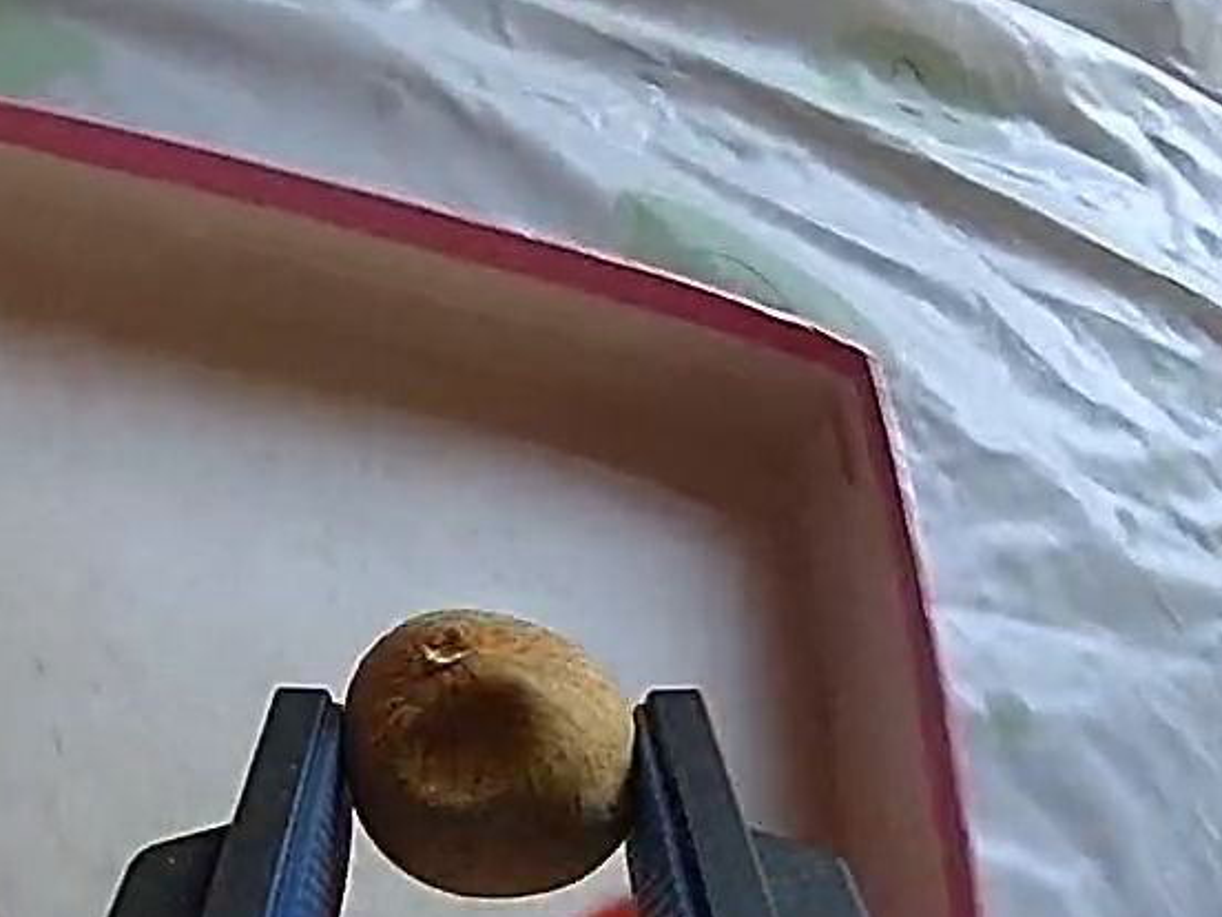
After the wrist spins the camera 180 degrees about its viewing axis, where does the pink-rimmed tray at (384, 222) appear, left or right?
right

Which half of the picture would contain the part of the pink-rimmed tray at (384, 222), left or right, after a flip that keeps the left and right edges where they are?
left

